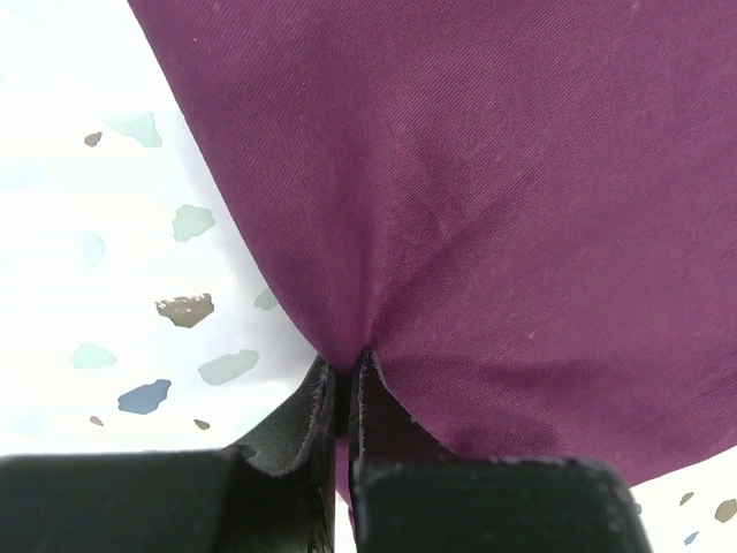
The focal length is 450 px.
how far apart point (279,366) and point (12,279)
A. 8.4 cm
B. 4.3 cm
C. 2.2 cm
A
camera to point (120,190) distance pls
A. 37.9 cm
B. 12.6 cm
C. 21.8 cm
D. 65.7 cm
B
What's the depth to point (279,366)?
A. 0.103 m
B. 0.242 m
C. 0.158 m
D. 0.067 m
C
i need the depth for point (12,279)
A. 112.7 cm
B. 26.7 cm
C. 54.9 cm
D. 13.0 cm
D
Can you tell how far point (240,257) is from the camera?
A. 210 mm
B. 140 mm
B
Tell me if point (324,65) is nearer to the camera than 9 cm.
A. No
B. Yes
A
